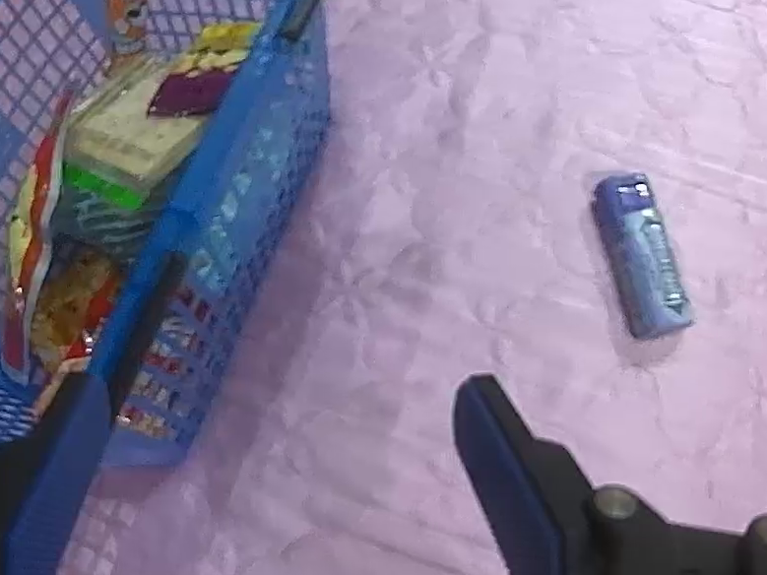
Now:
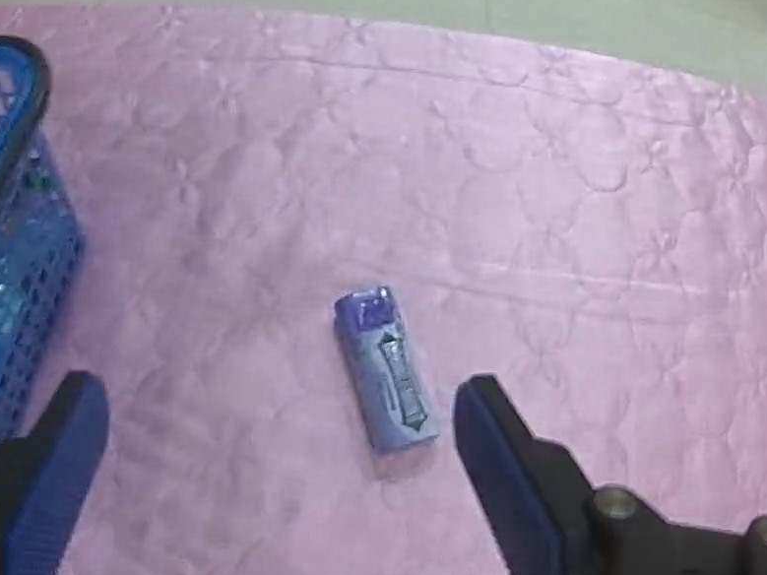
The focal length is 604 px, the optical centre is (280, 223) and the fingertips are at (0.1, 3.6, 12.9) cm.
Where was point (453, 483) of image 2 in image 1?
[698, 373]
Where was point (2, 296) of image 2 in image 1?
[273, 143]
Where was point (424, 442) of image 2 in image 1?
[680, 328]
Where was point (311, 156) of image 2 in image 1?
[555, 52]
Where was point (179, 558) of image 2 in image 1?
[432, 443]
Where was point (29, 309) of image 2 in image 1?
[293, 163]
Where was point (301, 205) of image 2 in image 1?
[550, 96]
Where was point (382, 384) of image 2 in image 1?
[645, 265]
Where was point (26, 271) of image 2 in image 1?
[297, 120]
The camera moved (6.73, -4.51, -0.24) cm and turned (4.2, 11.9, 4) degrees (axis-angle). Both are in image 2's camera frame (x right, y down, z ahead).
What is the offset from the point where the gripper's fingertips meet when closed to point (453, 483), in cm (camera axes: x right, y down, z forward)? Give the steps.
In image 1: (698, 373)
Lens distortion: large, but it has little effect on this depth
Corrected for the turn = (698, 373) rotated by (-4.2, -11.9, -4) degrees = (549, 379)
Shift in y = 379 − 483 = -104 px
Pixels from centre = 379 − 223 = 156 px
Depth = (focal length × move down − pixels from centre × move ahead) / shift = (604 × (-4.51) − 156 × (-0.24)) / (-104) = (-2724.04 − (-37.44)) / (-104) = -2686.6 / (-104) = 25.8 cm
Right of the camera ≈ 8.2 cm
Down from the camera ≈ 12.3 cm
Offset = (right, down, depth) − fingertips = (8.2, 12.3, 25.8) − (0.1, 3.6, 12.9) = (8.1, 8.7, 12.9) cm
Between the fingers? no
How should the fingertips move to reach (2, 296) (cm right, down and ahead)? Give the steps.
In image 1: (273, 143)
Lens distortion: too large to triangulate
Depth by eye ≈ 24.7 cm
Right of the camera ≈ -12.4 cm
Down from the camera ≈ 3.3 cm
Offset = (right, down, depth) − fingertips = (-12.4, 3.3, 24.7) − (0.1, 3.6, 12.9) = (-12.5, -0.3, 11.8) cm
Between the fingers? no
